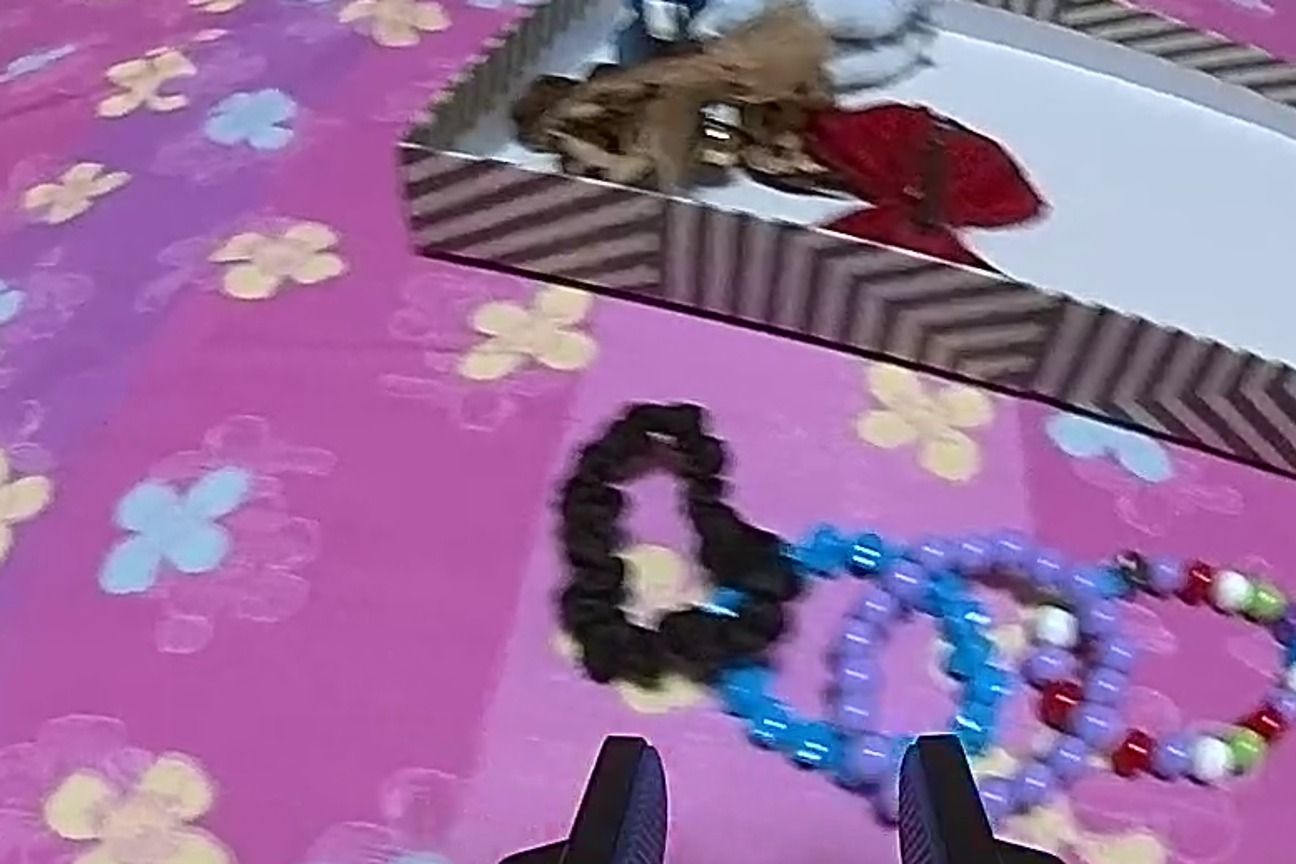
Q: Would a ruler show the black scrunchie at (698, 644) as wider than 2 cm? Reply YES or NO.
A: YES
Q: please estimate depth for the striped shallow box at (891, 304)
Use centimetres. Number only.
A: 25.8
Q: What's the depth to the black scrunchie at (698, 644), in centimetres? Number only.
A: 19.7
